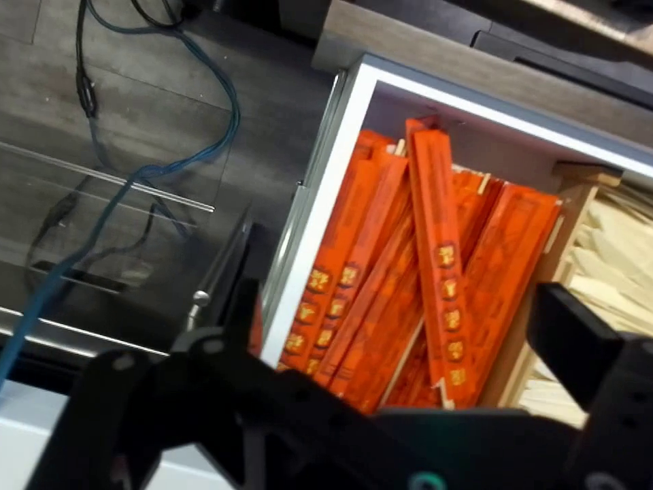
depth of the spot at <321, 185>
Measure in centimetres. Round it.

34

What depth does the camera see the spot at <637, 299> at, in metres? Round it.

0.44

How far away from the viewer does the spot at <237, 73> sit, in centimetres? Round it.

113

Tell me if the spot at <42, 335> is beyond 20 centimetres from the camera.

yep

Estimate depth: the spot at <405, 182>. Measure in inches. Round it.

15

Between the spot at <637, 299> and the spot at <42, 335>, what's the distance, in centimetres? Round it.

47

